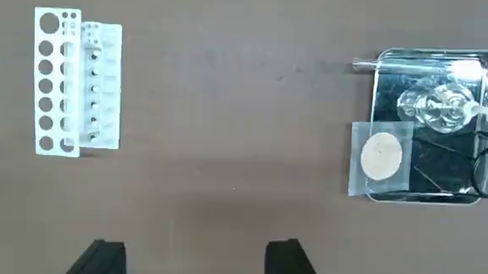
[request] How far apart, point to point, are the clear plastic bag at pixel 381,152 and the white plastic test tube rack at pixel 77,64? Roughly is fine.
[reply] 51 centimeters
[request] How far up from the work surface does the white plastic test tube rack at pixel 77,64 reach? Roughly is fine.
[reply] 9 centimeters
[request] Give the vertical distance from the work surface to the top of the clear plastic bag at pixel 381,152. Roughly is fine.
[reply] 3 centimeters
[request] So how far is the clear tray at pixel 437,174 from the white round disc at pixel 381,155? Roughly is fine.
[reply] 12 centimeters
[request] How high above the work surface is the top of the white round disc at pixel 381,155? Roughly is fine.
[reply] 3 centimeters
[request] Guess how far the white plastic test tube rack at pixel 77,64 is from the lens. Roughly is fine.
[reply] 49 centimeters
